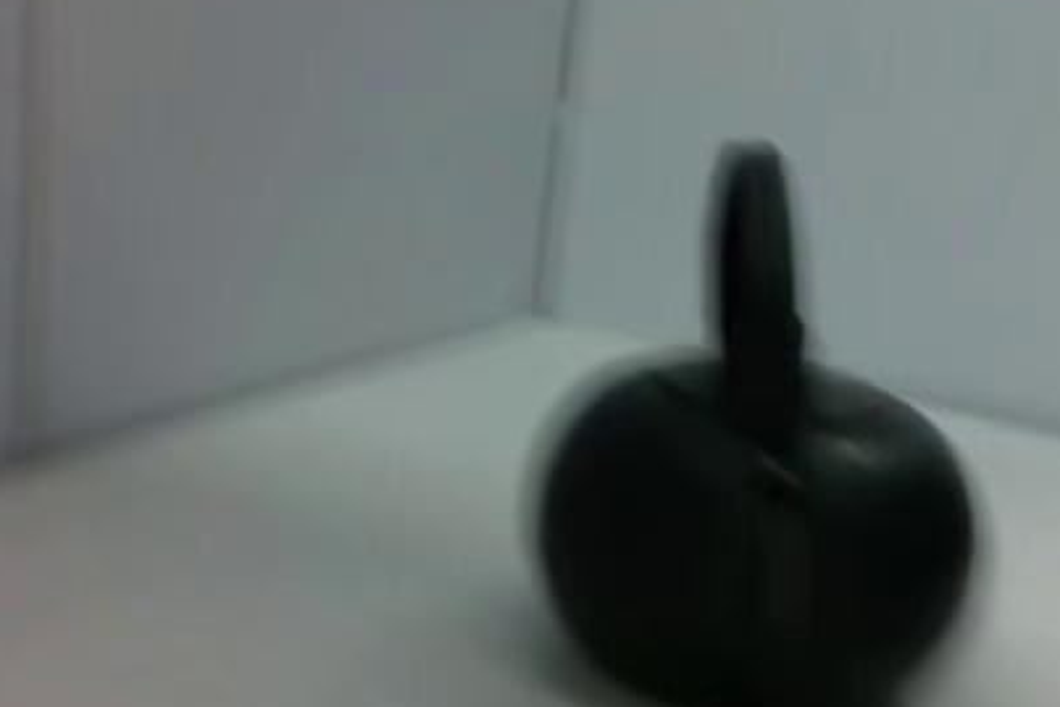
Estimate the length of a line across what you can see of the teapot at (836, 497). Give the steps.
True size ≈ 11.1 cm
Opposite edges: (624, 373), (969, 574)
Size in the image = √((969 − 624)² + (574 − 373)²) = 399 px
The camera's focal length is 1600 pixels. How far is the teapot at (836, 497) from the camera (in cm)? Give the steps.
Depth = focal length × true size / size in the image = 1600 × 11.1 / 399 = 44.5 cm
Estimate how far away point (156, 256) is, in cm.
62.5
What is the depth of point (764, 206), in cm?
43.3
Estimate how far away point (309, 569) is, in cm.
52.5
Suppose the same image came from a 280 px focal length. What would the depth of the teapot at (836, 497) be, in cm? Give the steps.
Depth = focal length × true size / size in the image = 280 × 11.1 / 399 = 7.8 cm
